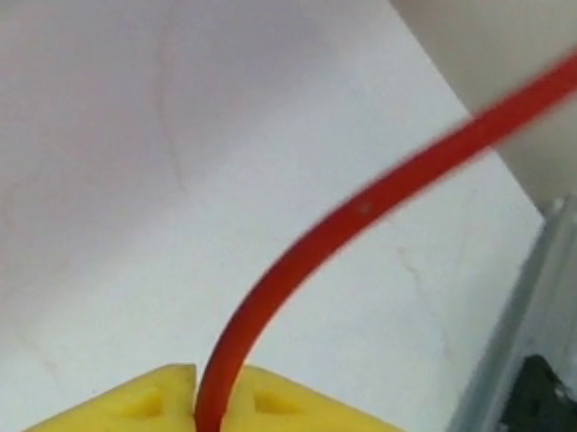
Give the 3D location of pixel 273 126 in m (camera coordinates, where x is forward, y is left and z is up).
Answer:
(0.481, 0.010, 0.057)

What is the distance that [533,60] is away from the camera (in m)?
0.688

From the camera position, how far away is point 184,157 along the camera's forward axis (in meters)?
0.421

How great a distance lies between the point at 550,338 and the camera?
0.614m

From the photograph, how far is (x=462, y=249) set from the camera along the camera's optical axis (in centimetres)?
57.8

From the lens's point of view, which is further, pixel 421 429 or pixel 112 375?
pixel 421 429

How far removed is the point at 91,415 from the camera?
0.079 meters

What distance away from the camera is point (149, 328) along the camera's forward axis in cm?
36.9

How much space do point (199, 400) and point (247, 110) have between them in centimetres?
39.8

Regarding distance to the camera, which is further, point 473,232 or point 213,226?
point 473,232

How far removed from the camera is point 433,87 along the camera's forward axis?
63.7 cm

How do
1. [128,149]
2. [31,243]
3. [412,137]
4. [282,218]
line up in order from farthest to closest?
[412,137] > [282,218] > [128,149] > [31,243]

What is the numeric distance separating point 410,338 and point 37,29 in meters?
0.295

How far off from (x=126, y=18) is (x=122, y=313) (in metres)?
0.174

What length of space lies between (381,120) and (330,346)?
19.0cm

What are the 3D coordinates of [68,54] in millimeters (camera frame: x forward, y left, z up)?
(387, 117, 85)

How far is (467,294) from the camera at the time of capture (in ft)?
1.846
